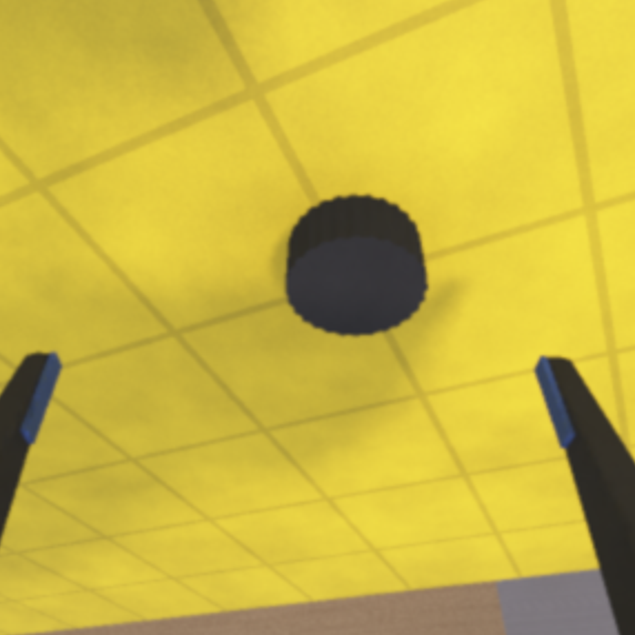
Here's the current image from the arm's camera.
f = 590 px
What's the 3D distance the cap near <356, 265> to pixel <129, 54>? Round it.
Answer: 0.06 metres
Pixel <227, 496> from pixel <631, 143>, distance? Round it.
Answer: 0.20 metres
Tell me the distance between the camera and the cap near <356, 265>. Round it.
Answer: 0.13 metres
